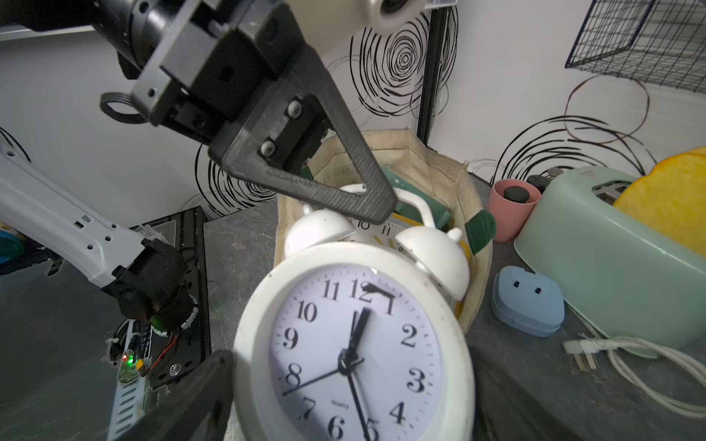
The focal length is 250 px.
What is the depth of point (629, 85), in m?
0.420
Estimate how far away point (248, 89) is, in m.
0.117
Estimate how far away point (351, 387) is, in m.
0.088
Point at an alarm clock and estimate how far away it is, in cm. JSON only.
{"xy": [351, 355], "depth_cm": 8.9}
